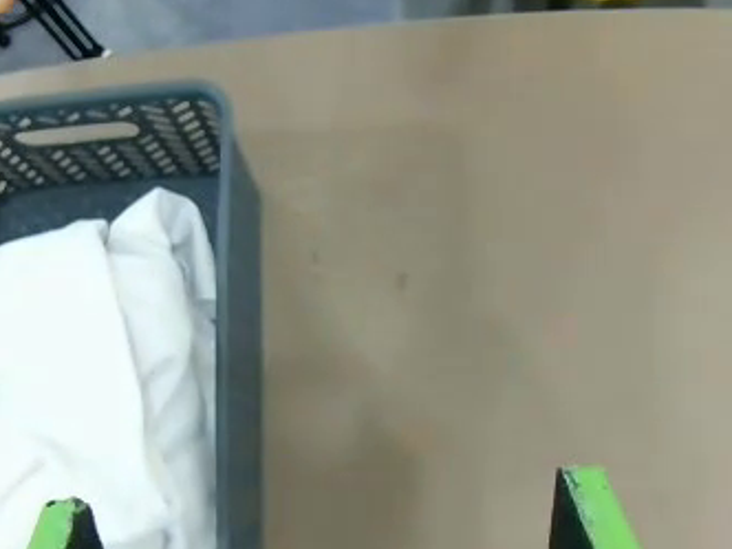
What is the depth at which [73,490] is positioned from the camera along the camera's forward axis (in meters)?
0.347

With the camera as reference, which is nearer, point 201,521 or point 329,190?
point 201,521

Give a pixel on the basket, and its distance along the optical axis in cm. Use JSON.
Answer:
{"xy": [239, 389], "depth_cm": 42.7}

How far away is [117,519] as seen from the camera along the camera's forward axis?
1.139 feet

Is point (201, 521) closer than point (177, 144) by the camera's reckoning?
Yes

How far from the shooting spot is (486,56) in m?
0.545

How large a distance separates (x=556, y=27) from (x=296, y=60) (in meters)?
0.187

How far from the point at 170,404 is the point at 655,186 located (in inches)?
13.48

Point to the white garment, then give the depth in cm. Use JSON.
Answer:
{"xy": [49, 408], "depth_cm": 35.3}

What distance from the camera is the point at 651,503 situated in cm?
47.1

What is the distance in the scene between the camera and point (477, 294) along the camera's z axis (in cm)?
50.9

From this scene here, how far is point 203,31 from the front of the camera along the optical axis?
1559mm

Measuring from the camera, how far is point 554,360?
496 millimetres

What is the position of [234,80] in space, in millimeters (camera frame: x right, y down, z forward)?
(-93, -139, 558)

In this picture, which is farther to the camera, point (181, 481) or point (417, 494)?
point (417, 494)

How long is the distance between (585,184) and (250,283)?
228 millimetres

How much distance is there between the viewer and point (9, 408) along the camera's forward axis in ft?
1.158

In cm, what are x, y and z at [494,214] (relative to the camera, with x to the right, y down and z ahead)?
(8.4, -3.9, 52.0)

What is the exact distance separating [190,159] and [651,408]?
0.337 m
